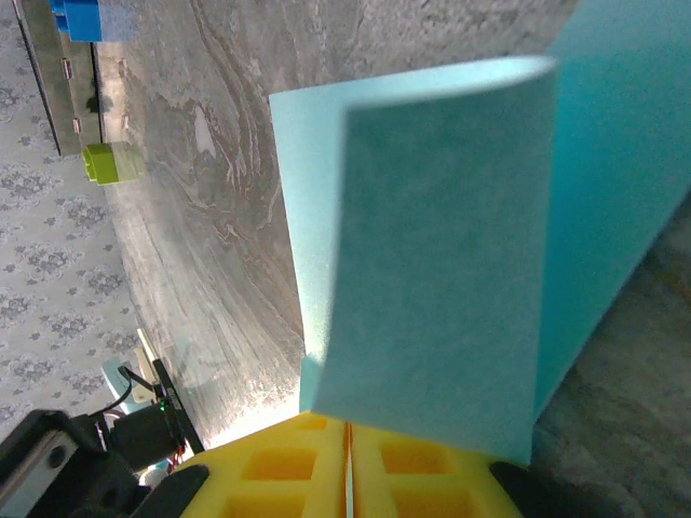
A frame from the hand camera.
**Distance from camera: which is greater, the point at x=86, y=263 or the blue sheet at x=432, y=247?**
the point at x=86, y=263

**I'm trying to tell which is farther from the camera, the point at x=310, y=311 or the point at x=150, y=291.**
the point at x=150, y=291

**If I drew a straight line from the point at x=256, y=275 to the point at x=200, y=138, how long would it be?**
~5.9 centimeters

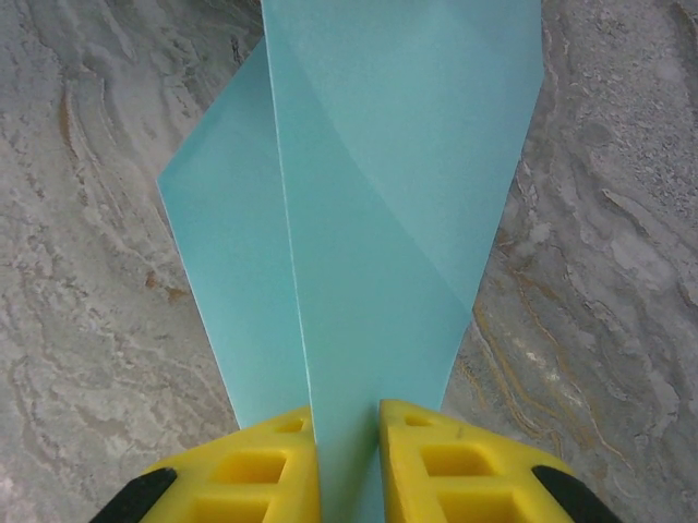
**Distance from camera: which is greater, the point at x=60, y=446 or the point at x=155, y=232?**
the point at x=155, y=232

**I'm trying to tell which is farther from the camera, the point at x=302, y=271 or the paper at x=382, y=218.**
the paper at x=382, y=218

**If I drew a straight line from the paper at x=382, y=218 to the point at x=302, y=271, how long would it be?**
~2.9 centimeters

